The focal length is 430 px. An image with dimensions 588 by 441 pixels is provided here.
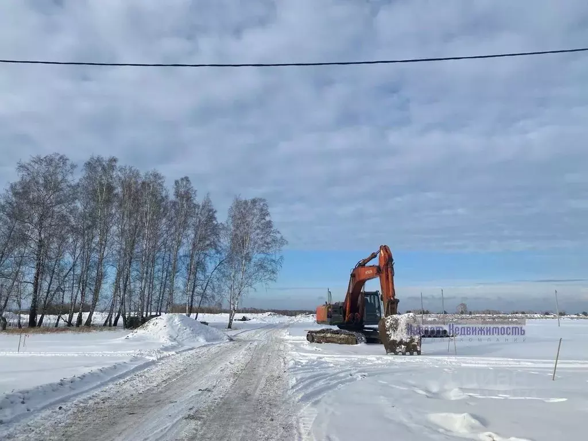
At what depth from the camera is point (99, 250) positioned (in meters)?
28.5

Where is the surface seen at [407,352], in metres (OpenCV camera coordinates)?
(3.95, 4.59, 14.96)

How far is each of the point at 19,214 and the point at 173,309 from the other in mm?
14087

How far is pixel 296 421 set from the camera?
6.23 meters

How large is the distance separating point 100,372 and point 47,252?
19126 mm

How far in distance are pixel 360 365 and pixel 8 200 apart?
76.1 feet

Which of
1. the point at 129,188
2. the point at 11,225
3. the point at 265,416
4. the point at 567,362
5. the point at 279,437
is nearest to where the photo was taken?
the point at 279,437

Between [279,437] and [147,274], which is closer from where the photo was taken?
[279,437]

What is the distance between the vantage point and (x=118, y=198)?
1159 inches

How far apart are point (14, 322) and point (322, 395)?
1401 inches

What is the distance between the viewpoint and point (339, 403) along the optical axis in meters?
7.33

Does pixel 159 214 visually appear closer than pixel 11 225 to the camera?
No

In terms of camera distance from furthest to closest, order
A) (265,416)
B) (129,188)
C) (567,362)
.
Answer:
1. (129,188)
2. (567,362)
3. (265,416)

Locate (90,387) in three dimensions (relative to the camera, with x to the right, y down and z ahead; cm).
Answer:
(-403, 330, 850)

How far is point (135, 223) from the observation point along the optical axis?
96.4 feet

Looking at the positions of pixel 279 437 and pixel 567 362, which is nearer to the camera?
pixel 279 437

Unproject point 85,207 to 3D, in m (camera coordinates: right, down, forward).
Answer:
(-13.68, -0.85, 28.25)

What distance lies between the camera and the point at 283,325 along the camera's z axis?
4203 cm

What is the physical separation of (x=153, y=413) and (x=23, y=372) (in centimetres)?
479

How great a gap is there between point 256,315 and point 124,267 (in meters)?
49.1

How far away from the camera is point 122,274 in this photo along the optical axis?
29.1 meters

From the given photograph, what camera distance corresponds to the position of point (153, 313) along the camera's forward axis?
35.7m

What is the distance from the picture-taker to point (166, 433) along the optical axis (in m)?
5.59
